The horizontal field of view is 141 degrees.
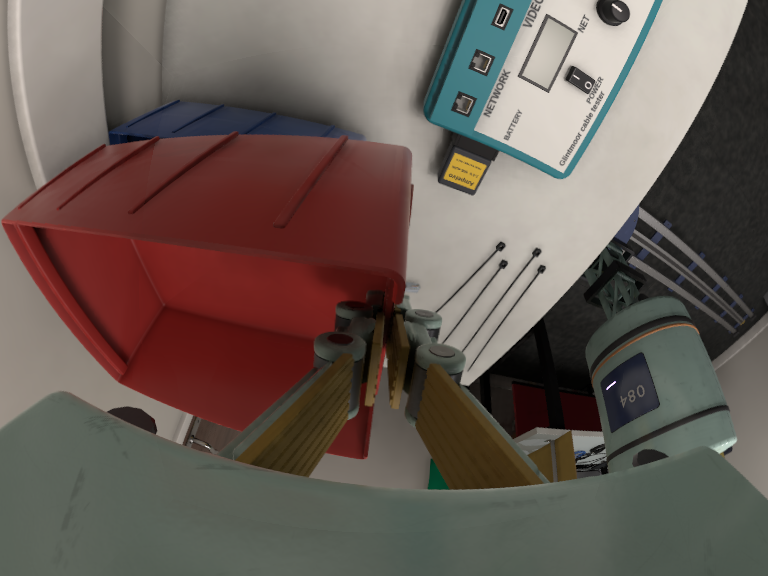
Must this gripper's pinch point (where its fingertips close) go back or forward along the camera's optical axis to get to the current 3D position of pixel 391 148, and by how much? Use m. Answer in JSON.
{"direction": "back", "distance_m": 0.048}

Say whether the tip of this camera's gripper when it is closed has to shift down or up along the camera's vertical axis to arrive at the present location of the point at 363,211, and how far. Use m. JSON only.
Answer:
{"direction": "up", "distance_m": 0.048}

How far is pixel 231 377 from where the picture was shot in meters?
0.252

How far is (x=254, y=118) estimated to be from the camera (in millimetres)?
267

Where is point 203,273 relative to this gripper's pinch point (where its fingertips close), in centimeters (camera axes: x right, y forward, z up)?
(-16.4, 5.0, 3.6)

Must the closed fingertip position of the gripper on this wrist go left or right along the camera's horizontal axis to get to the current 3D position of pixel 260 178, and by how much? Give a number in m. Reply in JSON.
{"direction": "left", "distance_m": 0.051}

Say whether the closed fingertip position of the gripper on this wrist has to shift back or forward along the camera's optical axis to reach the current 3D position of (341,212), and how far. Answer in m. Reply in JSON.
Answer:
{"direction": "back", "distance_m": 0.101}

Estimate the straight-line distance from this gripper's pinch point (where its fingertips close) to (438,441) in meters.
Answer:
0.105

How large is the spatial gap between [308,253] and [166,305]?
312 mm

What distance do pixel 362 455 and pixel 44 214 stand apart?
0.266 metres

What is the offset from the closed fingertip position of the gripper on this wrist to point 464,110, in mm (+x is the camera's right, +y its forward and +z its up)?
(68, 32, 175)

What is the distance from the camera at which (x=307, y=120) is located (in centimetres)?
29.4

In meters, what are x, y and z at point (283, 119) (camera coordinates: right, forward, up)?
(-0.104, 0.280, 0.175)

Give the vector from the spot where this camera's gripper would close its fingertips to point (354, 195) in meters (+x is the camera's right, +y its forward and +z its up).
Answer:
(-0.012, -0.091, 0.056)

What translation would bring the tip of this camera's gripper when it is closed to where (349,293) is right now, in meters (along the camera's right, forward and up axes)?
(-0.028, 0.044, 0.019)

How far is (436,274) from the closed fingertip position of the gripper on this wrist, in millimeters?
247

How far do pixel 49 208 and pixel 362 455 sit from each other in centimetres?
26.8

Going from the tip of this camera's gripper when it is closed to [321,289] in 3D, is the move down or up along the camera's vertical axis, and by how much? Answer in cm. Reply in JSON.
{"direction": "up", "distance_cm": 2.2}

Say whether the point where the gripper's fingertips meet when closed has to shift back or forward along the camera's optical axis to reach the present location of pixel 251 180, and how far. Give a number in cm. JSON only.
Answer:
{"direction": "back", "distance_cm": 8.7}

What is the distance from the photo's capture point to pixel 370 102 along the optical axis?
275 millimetres
